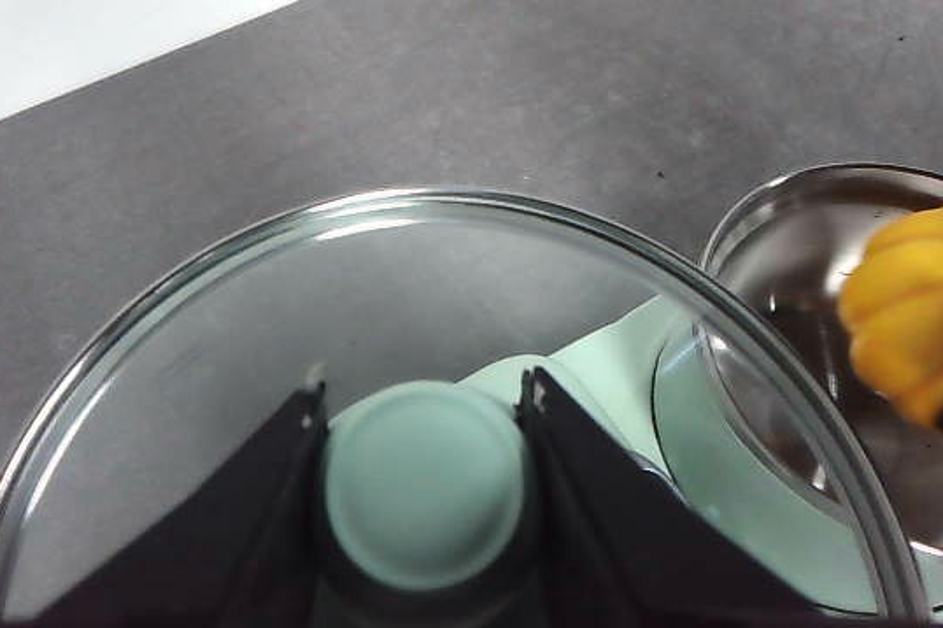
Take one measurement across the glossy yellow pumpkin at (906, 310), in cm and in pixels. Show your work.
True span ~ 7.5 cm
Edge pixels: (906, 216), (906, 418)
Span in the image = 418 - 216 = 202 px
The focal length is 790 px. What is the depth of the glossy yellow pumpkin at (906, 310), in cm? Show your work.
Depth = focal length * true span / span in the image = 790 * 7.5 / 202 = 29.3 cm
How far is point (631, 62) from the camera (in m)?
0.57
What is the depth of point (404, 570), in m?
0.09
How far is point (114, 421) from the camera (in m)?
0.16
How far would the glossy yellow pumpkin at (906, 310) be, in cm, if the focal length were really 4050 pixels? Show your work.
Depth = focal length * true span / span in the image = 4050 * 7.5 / 202 = 150.4 cm
